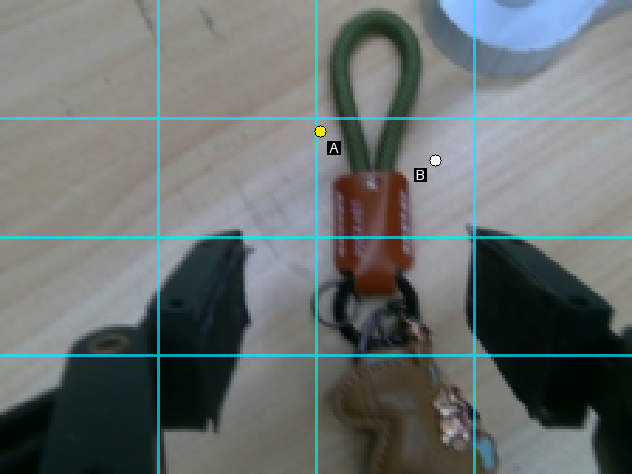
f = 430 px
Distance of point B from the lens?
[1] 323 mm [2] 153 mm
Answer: 2
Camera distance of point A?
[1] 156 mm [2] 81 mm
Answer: 1
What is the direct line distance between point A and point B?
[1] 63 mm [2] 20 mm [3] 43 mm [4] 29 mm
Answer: 3
